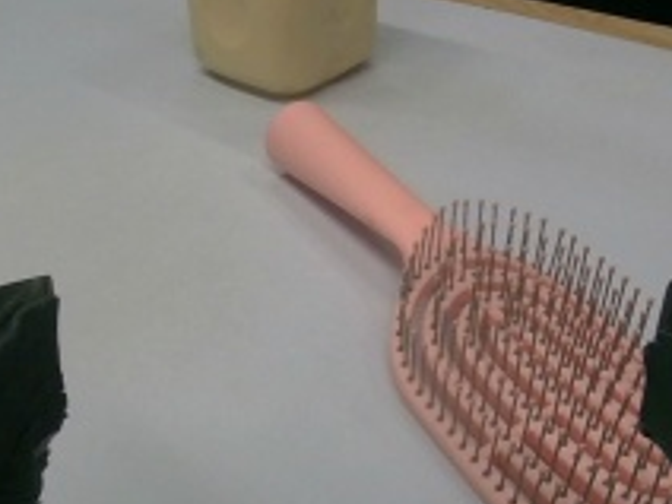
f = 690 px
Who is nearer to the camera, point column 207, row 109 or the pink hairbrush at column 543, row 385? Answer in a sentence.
The pink hairbrush at column 543, row 385 is closer to the camera.

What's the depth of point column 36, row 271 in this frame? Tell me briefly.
Roughly 244mm from the viewpoint.

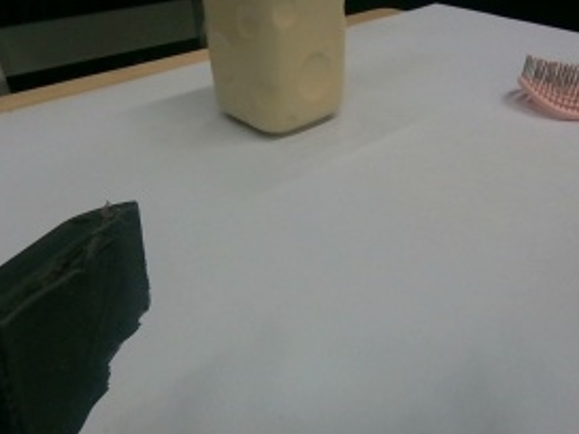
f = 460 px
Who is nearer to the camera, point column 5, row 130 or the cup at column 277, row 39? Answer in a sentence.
The cup at column 277, row 39 is closer to the camera.

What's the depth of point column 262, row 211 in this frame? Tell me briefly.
Roughly 270mm from the viewpoint.

